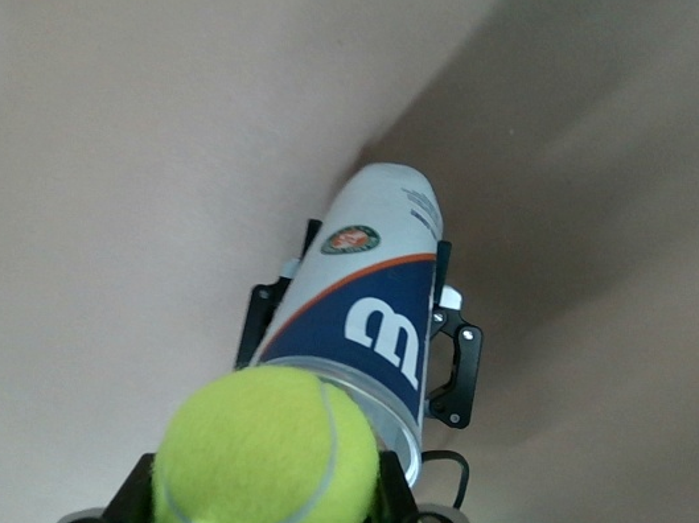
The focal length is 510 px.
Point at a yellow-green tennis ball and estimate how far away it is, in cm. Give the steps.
Position in the image: (266, 468)
Endpoints: (153, 483), (375, 483)
Size in the image = 375 - 153 = 222 px
Real size ≈ 5.7 cm
Depth = focal length × real size / size in the image = 510 × 5.7 / 222 = 13.1 cm
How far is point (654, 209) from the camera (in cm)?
30.9
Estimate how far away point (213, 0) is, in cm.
30.2
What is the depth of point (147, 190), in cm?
40.0
